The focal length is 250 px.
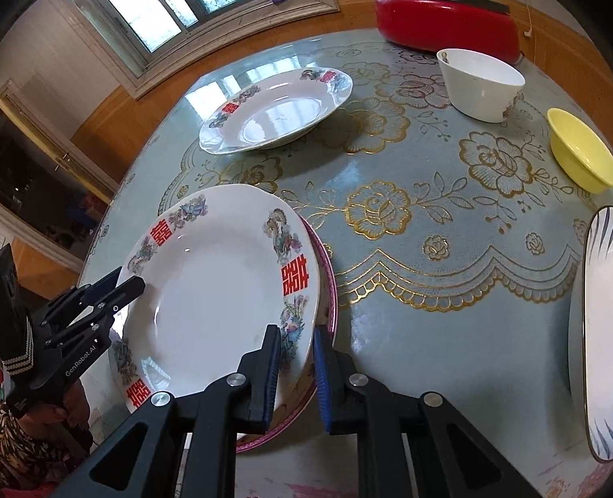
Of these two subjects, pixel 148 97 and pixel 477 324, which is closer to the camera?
pixel 477 324

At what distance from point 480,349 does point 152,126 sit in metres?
2.05

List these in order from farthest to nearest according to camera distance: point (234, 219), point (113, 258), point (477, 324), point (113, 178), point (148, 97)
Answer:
point (113, 178) → point (148, 97) → point (113, 258) → point (234, 219) → point (477, 324)

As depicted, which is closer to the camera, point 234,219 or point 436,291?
point 436,291

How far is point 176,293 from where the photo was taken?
18.6 cm

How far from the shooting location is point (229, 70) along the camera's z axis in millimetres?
545

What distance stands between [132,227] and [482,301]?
1.376ft

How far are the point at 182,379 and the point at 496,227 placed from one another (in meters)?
0.27

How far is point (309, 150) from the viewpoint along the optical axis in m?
0.25

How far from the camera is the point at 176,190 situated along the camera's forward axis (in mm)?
299

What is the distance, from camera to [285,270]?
0.468ft

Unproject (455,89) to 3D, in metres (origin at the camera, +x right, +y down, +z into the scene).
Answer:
(0.165, -0.179, 0.193)

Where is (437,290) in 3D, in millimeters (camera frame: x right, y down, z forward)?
(88, 26, 147)

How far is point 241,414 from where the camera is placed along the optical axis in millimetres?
61

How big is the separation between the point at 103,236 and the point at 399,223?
465 millimetres

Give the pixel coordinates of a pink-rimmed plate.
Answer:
[328,290]

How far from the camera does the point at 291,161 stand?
0.25 m

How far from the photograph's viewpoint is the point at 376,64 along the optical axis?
0.32 m

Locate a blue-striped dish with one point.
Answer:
(600,327)
